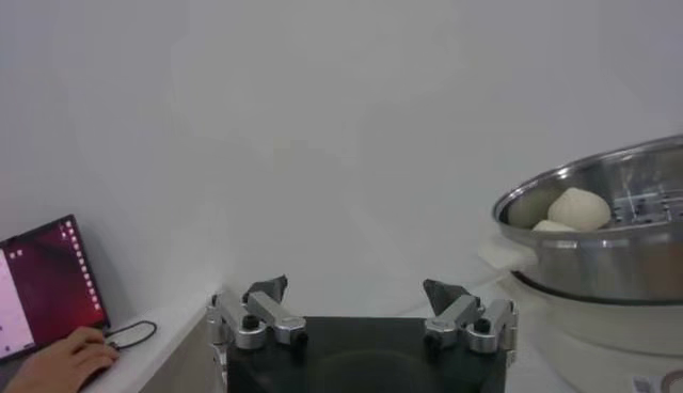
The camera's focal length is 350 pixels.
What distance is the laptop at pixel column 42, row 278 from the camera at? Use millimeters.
about 723 mm

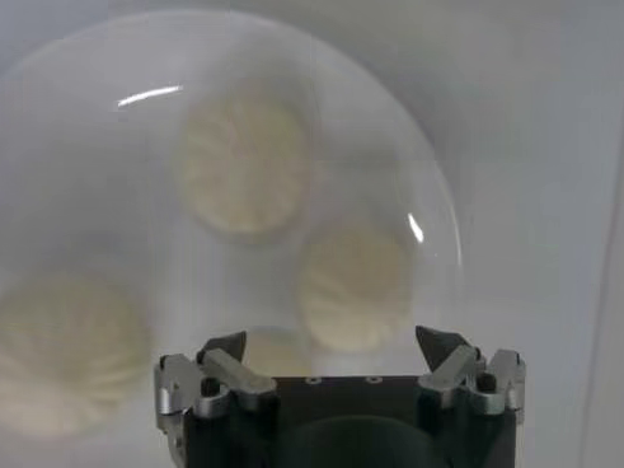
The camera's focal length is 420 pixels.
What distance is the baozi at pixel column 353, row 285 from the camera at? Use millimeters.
about 282 mm

